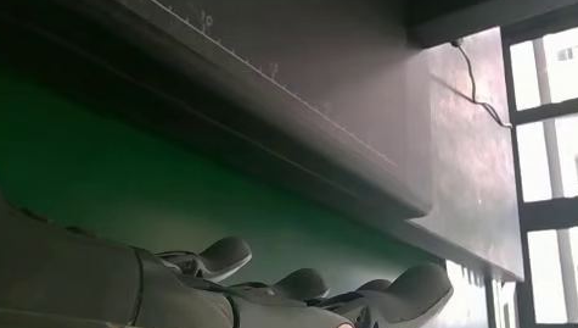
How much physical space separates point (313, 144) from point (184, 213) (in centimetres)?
9.4

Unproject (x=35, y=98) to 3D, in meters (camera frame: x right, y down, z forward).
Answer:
(-0.128, -0.033, 0.268)

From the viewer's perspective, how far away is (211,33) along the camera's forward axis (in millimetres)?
247

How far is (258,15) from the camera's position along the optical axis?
27.6 centimetres

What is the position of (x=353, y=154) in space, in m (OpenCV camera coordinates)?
(0.042, -0.006, 0.337)

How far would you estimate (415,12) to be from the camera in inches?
16.26

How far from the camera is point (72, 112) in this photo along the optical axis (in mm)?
282

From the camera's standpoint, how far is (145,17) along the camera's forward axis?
0.220 metres

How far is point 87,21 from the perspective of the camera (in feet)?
0.697

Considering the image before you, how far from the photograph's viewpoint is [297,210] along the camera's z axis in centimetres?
41.7

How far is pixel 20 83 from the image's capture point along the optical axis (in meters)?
0.263

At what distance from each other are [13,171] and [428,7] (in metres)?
0.312

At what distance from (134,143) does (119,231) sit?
5.1cm

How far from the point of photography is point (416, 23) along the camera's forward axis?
1.348 ft

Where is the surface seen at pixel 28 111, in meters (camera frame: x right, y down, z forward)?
(-0.130, -0.026, 0.265)
